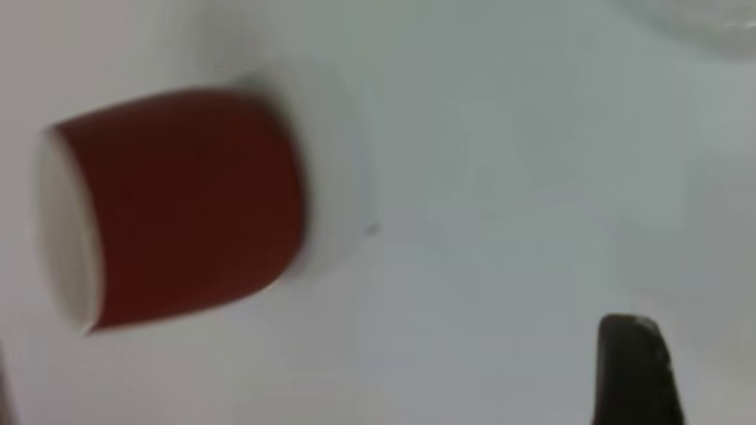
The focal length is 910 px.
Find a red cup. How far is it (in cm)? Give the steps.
Location: (173, 204)
Edge pixels: (36, 236), (304, 173)
Span in pixels = sqrt((304 - 36)^2 + (236 - 173)^2) = 275 px
Real span ≈ 11.4 cm
Depth = focal length * real span / span in pixels = 910 * 11.4 / 275 = 37.7 cm
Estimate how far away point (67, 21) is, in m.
0.570
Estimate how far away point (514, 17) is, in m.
0.280
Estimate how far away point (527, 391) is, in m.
0.305
